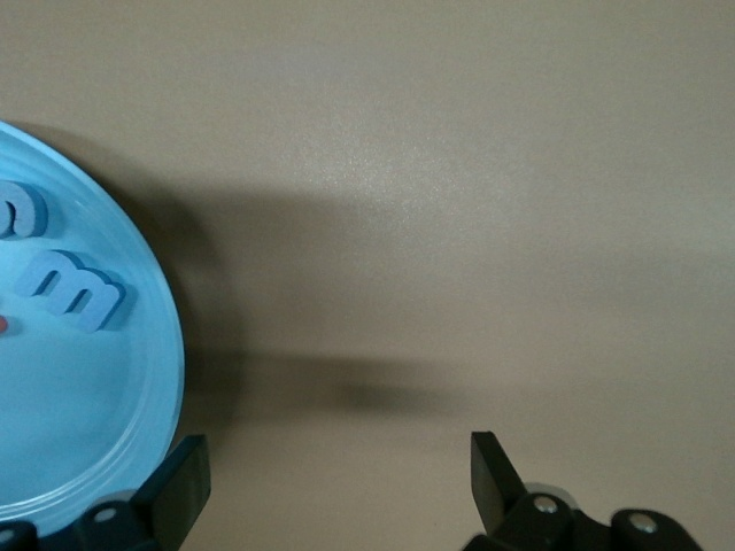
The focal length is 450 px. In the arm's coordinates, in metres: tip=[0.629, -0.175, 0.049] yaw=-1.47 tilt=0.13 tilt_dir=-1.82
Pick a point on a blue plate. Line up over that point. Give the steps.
Blue plate: at (93, 347)
Going straight down, the gripper lands at: (333, 383)
Offset right in the picture ≈ -0.104 m
Offset up in the picture ≈ 0.026 m
Picture right, in the arm's axes = (cos(yaw), sin(yaw)) = (cos(-1.47), sin(-1.47)) = (0.101, -0.995)
Picture up, in the arm's axes = (-sin(yaw), cos(yaw)) = (0.995, 0.101)
Move = offset right * picture right + offset up * picture up = -0.104 * (0.101, -0.995) + 0.026 * (0.995, 0.101) = (0.015, 0.106) m
Target = tip + move = (0.629, -0.175) + (0.015, 0.106) = (0.644, -0.069) m
Distance to move = sqrt(0.015^2 + 0.106^2) = 0.107 m
Already lined up (within 0.02 m)? 0.107 >= 0.02, so no
